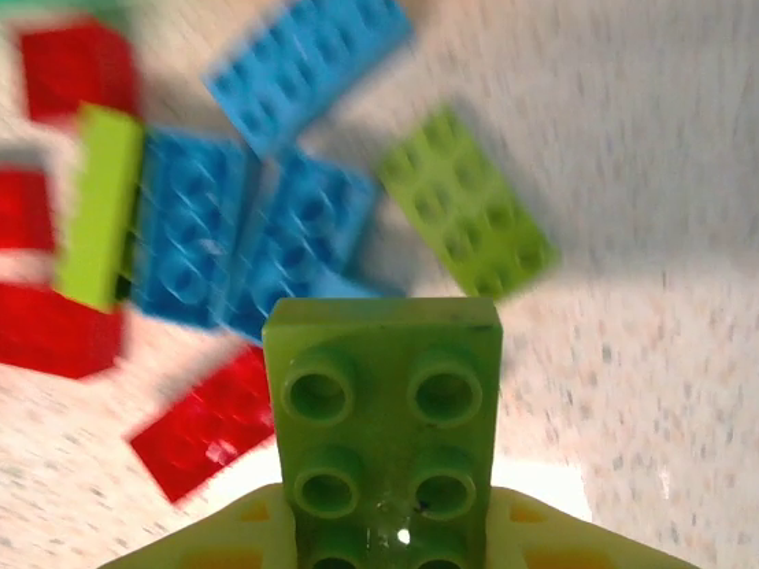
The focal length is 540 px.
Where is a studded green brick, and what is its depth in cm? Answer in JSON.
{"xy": [385, 383], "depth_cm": 7.3}
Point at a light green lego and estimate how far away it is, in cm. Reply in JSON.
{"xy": [448, 189], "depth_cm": 17.3}
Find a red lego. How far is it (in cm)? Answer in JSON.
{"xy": [221, 420], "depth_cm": 19.1}
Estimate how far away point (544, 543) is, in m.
0.07
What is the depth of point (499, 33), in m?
0.17
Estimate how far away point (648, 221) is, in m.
0.17
